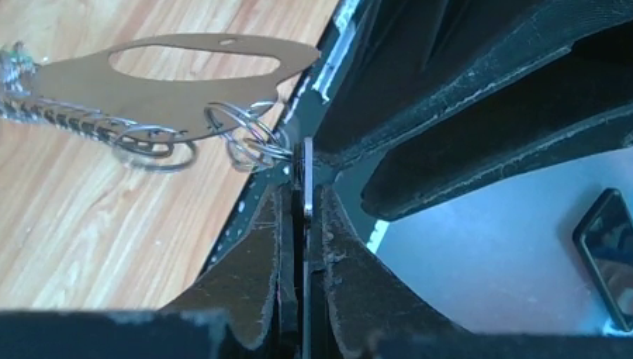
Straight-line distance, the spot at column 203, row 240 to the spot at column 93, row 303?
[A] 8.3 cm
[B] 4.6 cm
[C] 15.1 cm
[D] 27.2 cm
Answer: A
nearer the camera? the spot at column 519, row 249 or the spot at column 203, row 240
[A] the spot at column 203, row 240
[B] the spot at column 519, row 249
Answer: A
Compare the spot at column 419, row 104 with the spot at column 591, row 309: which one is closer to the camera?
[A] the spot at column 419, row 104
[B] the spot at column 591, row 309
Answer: A
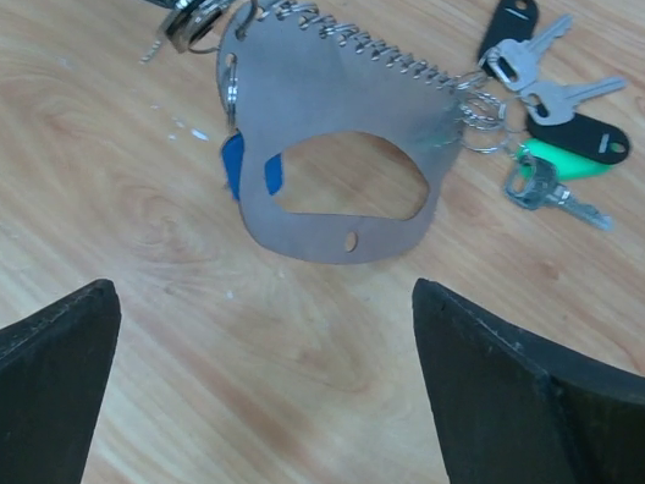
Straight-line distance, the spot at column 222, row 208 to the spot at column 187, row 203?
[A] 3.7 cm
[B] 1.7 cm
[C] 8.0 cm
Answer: B
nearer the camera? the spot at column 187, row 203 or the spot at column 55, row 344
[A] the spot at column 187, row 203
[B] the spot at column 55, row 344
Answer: B
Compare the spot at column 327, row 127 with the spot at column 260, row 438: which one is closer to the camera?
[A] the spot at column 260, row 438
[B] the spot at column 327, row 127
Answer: B
